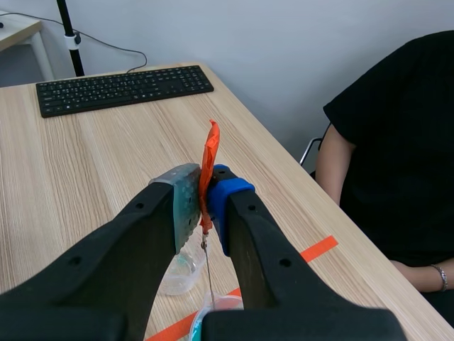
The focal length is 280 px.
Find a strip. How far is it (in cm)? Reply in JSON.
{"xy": [179, 329], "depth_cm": 37.7}
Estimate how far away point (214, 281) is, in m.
0.429
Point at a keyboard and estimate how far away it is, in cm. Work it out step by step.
Pixel: (78, 95)
Opposite edges: (38, 101), (205, 77)
Size in pixels = sqrt((205 - 38)^2 + (101 - 77)^2) = 169 px
Physical size ≈ 41.7 cm
Distance = focal length * physical size / size in pixels = 280 * 41.7 / 169 = 69.1 cm
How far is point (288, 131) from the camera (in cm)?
100.0
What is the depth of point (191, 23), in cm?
79.7
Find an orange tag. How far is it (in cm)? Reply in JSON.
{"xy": [202, 185], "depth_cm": 12.3}
